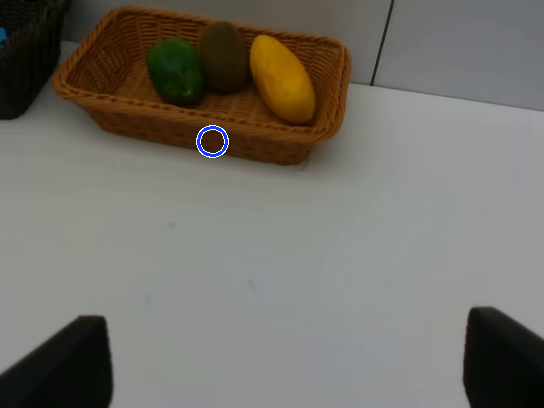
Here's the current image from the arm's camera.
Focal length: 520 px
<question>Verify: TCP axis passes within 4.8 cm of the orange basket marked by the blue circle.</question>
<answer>no</answer>
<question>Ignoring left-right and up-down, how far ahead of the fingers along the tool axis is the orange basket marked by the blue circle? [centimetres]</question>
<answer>43 cm</answer>
